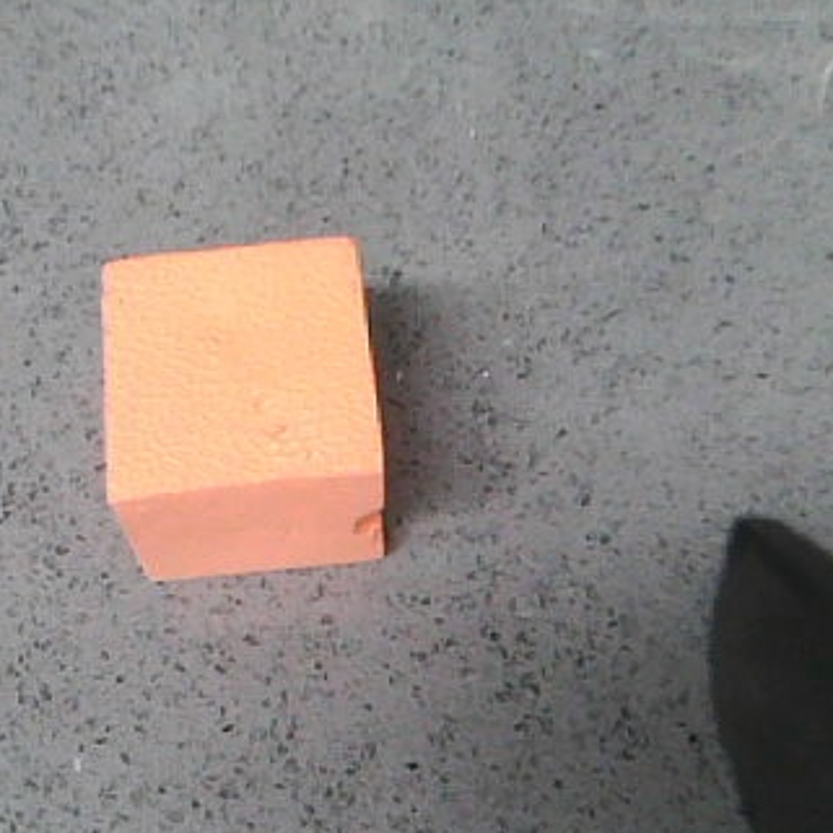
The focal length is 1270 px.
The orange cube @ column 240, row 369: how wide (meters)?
0.058 m
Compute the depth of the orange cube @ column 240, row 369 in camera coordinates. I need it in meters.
0.284 m
